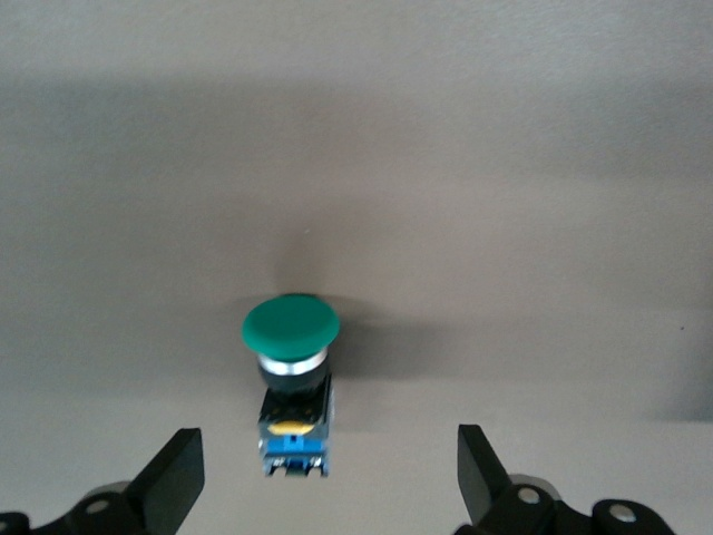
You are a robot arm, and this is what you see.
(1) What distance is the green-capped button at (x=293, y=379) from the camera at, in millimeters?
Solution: 173 mm
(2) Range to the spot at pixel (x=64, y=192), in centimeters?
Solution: 16.8 cm
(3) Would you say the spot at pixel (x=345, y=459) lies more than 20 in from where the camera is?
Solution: no
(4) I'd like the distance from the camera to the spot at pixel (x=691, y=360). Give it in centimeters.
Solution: 20.3 cm
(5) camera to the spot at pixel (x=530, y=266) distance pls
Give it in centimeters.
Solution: 18.1 cm
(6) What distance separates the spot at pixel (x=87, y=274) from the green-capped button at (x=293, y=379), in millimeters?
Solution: 101 mm
